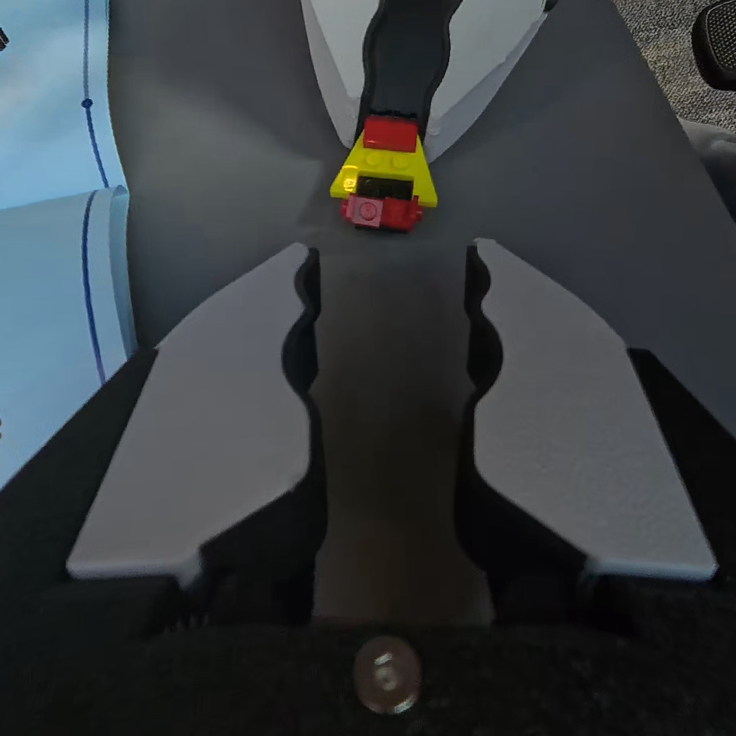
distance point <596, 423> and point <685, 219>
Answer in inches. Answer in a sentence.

The estimated distance from point <685, 219> to point <596, 423> is 5.2 in.

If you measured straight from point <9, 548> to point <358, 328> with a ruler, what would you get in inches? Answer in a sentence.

Point <358, 328> lies at a distance from point <9, 548> of about 4.3 in.

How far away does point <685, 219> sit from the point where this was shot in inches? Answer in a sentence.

The distance from the camera to point <685, 219> is 6.8 in.

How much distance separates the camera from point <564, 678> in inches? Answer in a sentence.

In camera coordinates, point <564, 678> has a depth of 2.1 in.

